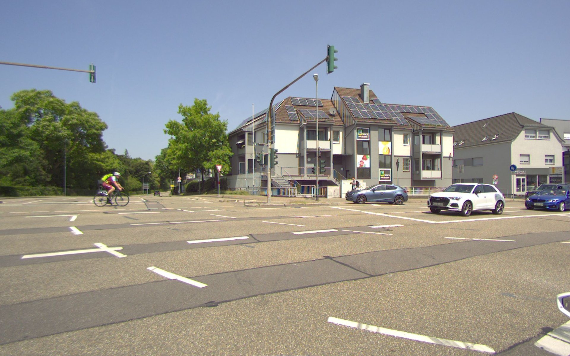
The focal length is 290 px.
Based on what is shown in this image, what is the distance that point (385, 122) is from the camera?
33.1 m

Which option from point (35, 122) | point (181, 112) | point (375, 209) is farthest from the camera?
point (35, 122)

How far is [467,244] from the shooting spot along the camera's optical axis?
706 cm

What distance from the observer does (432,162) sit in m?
37.8

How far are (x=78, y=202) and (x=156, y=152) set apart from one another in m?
44.0

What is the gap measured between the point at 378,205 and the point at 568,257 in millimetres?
11640

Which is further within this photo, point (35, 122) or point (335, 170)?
point (35, 122)

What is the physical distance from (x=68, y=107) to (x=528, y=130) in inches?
2774

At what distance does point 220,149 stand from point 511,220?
28192mm

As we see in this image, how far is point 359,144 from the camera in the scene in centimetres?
3524

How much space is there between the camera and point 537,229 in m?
9.70

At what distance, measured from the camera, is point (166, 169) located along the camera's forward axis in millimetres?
56505

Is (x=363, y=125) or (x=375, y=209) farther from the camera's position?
(x=363, y=125)

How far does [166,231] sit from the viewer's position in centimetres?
785

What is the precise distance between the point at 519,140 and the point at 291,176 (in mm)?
34724

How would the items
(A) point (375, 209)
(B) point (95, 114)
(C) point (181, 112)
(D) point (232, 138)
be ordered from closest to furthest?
(A) point (375, 209) < (C) point (181, 112) < (D) point (232, 138) < (B) point (95, 114)

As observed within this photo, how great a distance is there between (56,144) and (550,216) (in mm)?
61141

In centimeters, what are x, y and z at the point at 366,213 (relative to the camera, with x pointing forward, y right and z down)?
(1342, 365, 145)

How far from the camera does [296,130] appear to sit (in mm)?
33052

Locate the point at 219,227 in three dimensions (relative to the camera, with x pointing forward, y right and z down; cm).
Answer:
(847, -195, 133)

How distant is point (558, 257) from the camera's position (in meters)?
5.98

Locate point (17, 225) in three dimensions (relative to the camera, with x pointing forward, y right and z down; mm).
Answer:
(8150, -7514, 1222)

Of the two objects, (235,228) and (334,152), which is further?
(334,152)
